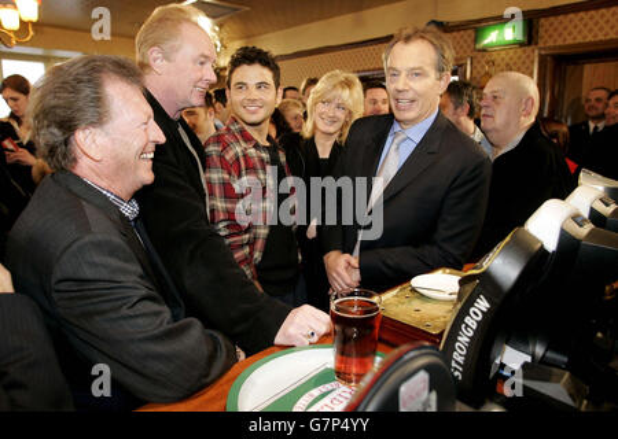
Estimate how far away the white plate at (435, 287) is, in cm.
134.7
